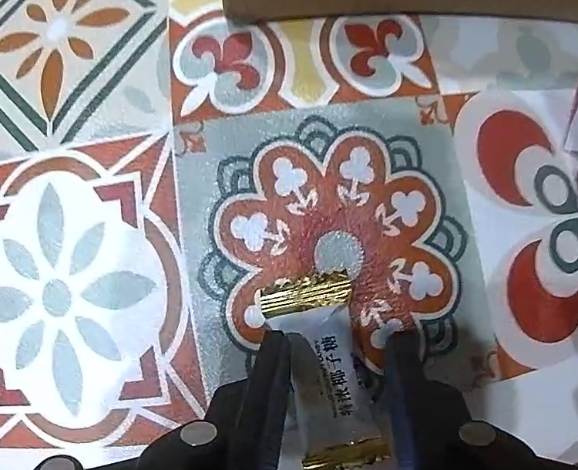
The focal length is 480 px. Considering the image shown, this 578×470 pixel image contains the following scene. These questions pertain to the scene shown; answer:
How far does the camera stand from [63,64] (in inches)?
5.93

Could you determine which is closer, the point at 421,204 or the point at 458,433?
the point at 458,433

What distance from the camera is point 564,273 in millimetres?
144

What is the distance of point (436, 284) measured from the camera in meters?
0.142

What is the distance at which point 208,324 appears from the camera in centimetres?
13.9

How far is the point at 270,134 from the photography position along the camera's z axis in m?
0.148

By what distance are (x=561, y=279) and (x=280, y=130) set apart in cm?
10.8

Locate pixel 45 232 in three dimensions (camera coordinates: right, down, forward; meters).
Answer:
(-0.080, 0.000, 0.141)

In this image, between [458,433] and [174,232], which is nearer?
[458,433]

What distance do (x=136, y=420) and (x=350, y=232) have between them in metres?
0.089

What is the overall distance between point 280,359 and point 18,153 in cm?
11.4

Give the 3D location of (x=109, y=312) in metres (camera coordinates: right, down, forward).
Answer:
(-0.056, 0.024, 0.138)

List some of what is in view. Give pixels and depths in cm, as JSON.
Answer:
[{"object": "tile-patterned counter", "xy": [58, 132], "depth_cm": 14.7}, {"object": "gold-edged wrapper", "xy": [323, 380], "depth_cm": 12.8}]

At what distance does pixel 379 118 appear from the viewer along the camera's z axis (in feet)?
0.493

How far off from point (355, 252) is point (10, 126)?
129 millimetres

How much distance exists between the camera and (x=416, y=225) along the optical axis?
145 mm

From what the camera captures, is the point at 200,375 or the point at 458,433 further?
the point at 200,375

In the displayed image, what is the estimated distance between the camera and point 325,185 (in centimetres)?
14.6
